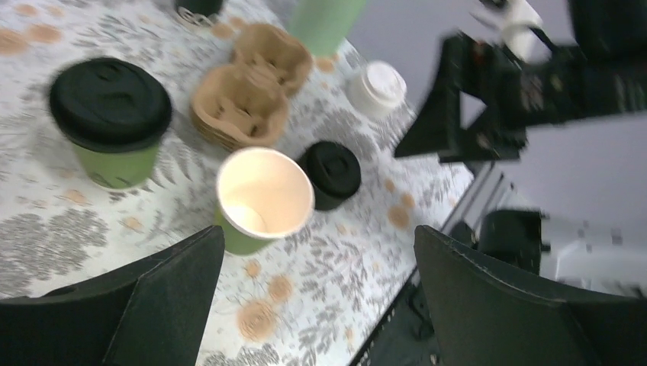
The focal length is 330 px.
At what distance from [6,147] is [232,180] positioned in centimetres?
22.1

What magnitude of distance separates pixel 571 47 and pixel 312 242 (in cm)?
31.9

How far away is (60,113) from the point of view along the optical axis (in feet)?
0.791

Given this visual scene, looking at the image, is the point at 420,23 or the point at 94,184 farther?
the point at 420,23

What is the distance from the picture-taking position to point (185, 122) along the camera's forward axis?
414mm

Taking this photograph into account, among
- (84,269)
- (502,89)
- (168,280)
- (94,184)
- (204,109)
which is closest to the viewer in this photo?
(168,280)

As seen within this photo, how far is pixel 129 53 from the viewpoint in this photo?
42.3cm

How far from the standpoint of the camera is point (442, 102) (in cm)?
28.8

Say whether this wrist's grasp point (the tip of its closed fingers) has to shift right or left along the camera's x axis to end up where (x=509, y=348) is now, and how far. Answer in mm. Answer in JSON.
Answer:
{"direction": "right", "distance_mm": 44}

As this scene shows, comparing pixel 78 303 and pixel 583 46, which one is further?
pixel 583 46

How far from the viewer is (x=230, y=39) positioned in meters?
0.517

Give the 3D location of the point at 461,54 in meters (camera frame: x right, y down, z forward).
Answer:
(0.114, -0.111, 0.273)

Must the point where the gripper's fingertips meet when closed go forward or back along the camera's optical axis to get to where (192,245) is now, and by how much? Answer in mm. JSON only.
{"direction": "back", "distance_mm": 36}

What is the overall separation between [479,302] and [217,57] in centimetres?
50.1

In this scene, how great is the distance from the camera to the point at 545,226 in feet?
1.230

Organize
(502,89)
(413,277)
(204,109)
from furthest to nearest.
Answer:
1. (413,277)
2. (204,109)
3. (502,89)

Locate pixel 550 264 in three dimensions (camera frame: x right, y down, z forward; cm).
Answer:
(24.7, 8.6, 35.6)

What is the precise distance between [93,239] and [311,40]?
450 mm

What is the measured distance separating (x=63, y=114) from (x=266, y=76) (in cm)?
23.3

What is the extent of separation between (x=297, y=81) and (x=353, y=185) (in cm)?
16.1

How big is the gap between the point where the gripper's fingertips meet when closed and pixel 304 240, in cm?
27.0

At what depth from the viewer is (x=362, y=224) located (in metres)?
0.466

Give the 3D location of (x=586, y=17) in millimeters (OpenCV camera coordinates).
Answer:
(168, -108, 208)

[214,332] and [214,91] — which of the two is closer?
[214,332]

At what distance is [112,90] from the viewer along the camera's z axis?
0.846ft

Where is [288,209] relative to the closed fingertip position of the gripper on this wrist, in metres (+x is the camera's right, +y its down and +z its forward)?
(-0.035, 0.004, 0.185)

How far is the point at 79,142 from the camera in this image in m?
0.244
